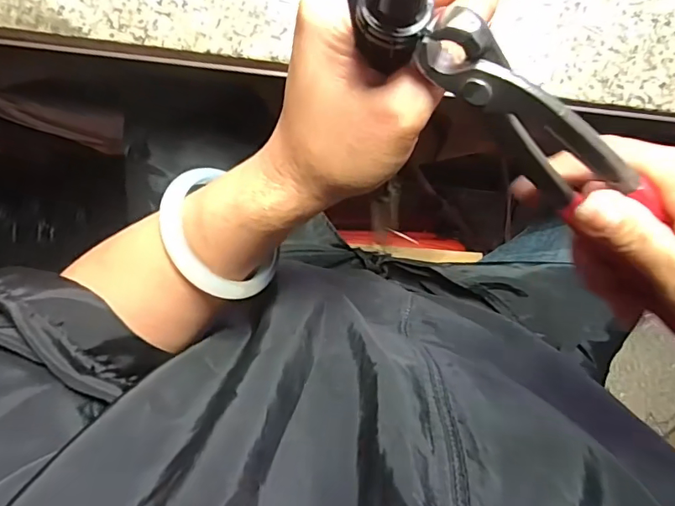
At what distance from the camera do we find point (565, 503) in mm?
225

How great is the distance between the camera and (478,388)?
0.994 ft

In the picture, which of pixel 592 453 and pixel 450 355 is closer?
pixel 592 453

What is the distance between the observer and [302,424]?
23.6 cm

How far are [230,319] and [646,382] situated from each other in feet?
3.656

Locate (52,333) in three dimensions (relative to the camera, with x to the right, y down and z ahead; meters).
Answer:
(-0.132, 0.036, 0.257)

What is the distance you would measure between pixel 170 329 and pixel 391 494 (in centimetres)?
13.8

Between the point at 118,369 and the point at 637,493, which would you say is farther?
the point at 118,369

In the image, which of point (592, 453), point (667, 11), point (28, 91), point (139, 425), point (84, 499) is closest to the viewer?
point (84, 499)

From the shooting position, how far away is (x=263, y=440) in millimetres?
222

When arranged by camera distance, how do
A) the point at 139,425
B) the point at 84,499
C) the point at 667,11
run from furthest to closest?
the point at 667,11
the point at 139,425
the point at 84,499

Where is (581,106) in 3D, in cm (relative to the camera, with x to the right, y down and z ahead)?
(17.6, -10.6, 33.1)

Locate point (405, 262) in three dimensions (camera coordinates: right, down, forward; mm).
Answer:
(70, 7, 492)

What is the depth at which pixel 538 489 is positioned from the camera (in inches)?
9.06

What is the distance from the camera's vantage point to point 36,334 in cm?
25.2

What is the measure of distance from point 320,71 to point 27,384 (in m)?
0.195

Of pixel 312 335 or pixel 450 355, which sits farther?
pixel 450 355

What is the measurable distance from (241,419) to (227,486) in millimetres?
32

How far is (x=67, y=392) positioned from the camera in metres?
0.255

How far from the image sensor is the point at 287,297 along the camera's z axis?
12.36 inches

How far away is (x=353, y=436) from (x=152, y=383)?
9.8 centimetres

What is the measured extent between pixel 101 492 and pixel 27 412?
77 millimetres

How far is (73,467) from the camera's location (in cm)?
19.6
